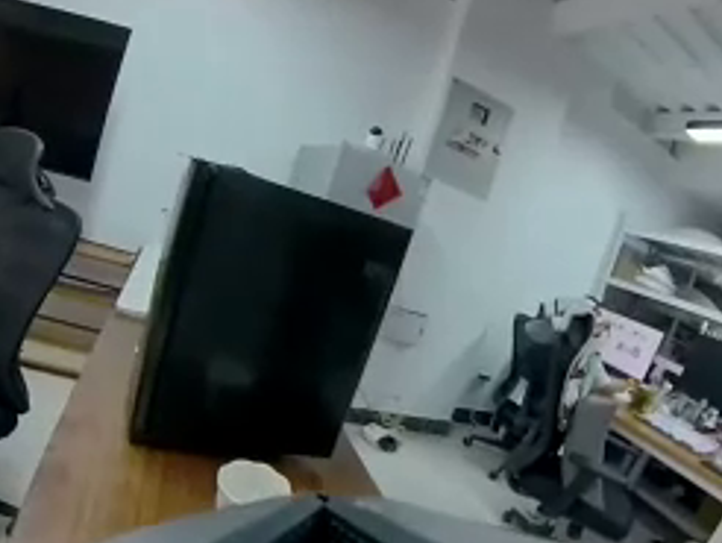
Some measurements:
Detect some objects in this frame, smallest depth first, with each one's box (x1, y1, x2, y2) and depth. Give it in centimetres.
- white cup: [217, 461, 291, 508], 59.7 cm
- black office chair: [502, 387, 634, 540], 137.0 cm
- black office chair: [493, 314, 593, 493], 235.8 cm
- black office chair: [461, 314, 558, 452], 257.4 cm

